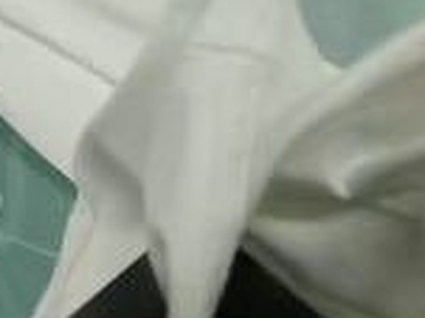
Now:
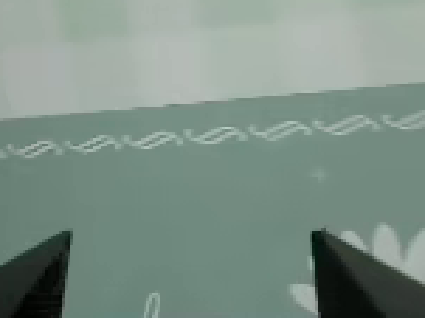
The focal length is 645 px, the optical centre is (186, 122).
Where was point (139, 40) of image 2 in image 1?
out of view
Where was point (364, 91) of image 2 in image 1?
out of view
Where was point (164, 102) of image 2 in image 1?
out of view
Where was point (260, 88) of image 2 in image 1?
out of view
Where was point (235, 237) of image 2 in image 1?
out of view
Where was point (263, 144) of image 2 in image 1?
out of view
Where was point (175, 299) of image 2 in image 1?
out of view
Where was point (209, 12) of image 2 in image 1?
out of view
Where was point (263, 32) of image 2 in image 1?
out of view
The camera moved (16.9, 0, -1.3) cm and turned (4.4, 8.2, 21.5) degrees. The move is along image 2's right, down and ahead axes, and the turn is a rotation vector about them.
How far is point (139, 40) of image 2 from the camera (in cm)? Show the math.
Same point in image 1: out of view, so can't triangulate
Depth ≈ 37.7 cm
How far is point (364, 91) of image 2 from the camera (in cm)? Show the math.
Same point in image 1: out of view, so can't triangulate
Depth ≈ 35.9 cm
